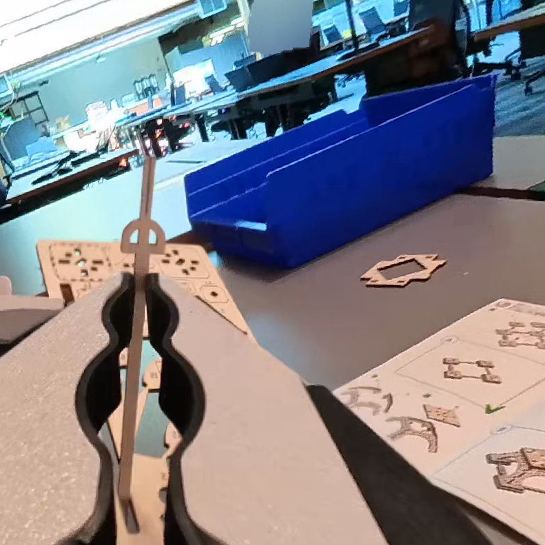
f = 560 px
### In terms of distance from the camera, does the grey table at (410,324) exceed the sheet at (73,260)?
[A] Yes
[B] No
A

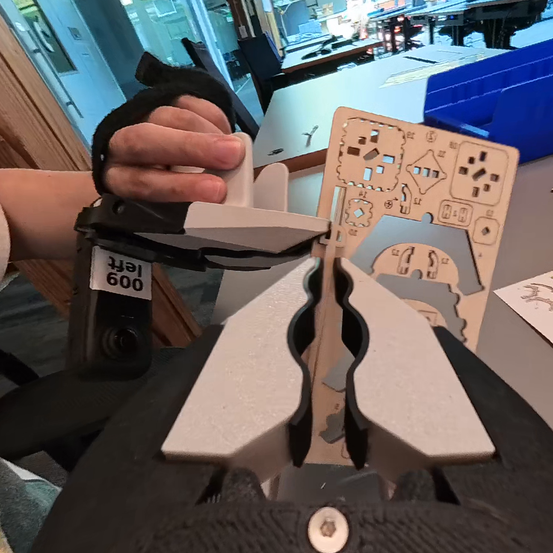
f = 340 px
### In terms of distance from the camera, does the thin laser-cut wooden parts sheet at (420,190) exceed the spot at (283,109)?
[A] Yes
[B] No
B

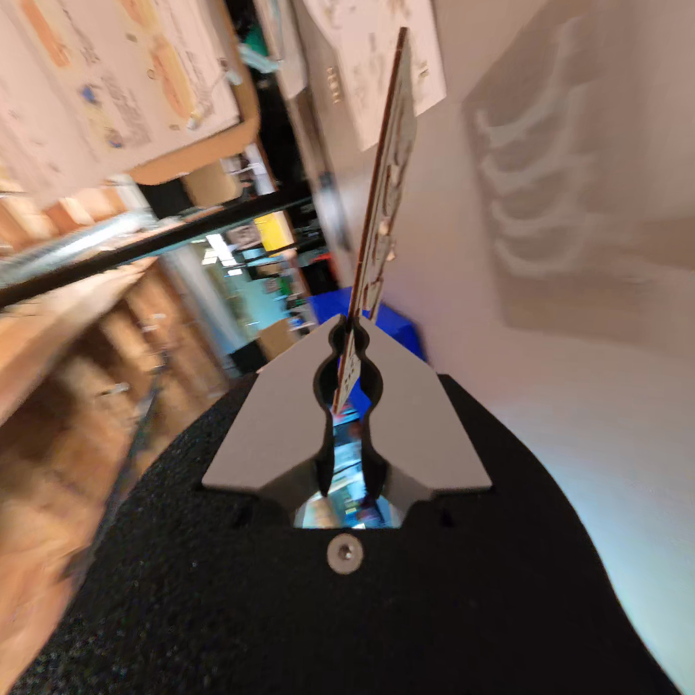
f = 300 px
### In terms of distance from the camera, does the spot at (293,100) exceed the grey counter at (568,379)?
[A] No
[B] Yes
B

